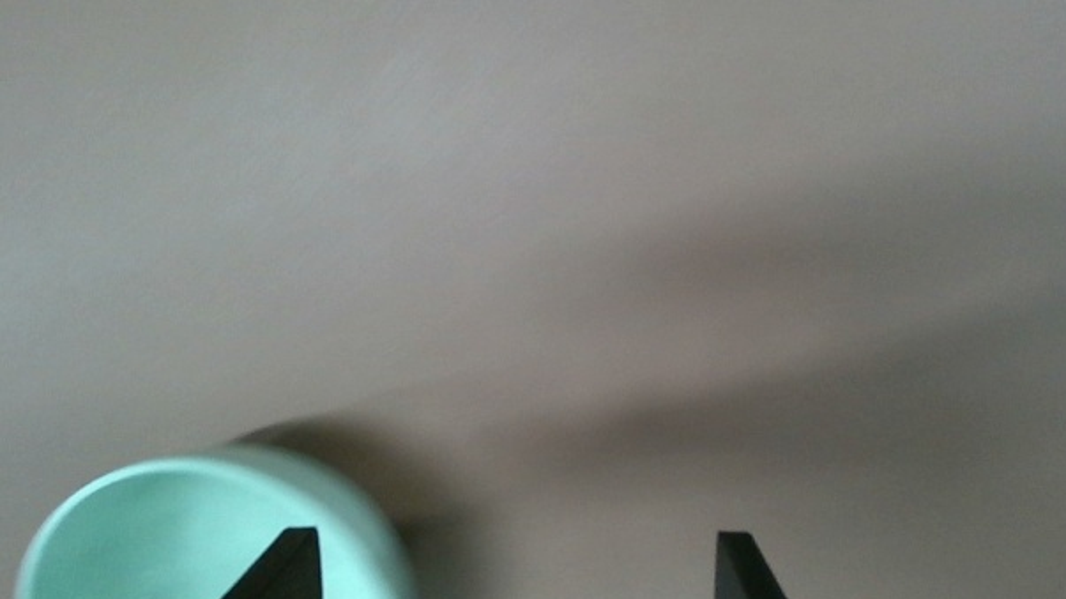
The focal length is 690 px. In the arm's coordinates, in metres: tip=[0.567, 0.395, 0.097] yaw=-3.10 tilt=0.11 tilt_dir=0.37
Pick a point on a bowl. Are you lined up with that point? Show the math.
Bowl: pixel (186, 591)
Spot straight below the gripper: (566, 418)
Offset right in the image ≈ -0.149 m
Offset up in the image ≈ -0.069 m
Image right, in the arm's axes = (cos(yaw), sin(yaw)) = (cos(-3.10), sin(-3.10)) = (-0.999, -0.042)
Image up, in the arm's axes = (-sin(yaw), cos(yaw)) = (0.042, -0.999)
Move = offset right * image right + offset up * image up = -0.149 * (-0.999, -0.042) + (-0.069) * (0.042, -0.999) = (0.146, 0.075) m
Target = tip + move = (0.567, 0.395) + (0.146, 0.075) = (0.713, 0.470) m
Length of the move = sqrt(0.146^2 + 0.075^2) = 0.164 m
Lined up (within 0.02 m)? 0.164 >= 0.02, so no
